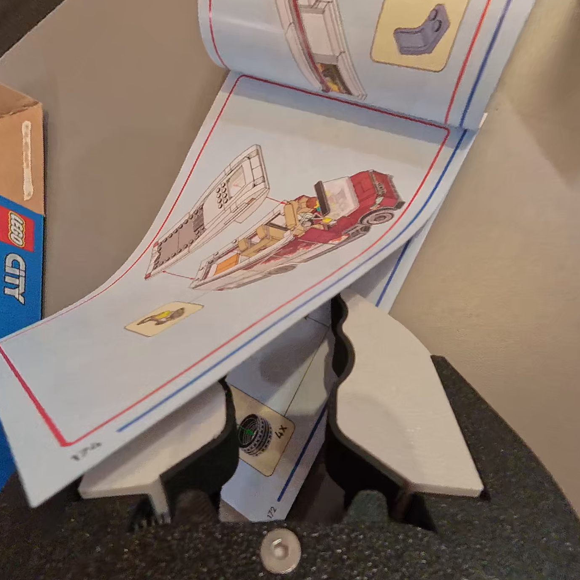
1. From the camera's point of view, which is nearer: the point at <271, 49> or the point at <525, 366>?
point at <525, 366>
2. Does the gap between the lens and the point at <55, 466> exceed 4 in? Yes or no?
no
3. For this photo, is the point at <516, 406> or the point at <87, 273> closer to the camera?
point at <516, 406>
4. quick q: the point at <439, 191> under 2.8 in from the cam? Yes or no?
no
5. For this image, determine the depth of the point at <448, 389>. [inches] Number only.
3.2
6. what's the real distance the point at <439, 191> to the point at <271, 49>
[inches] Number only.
3.7
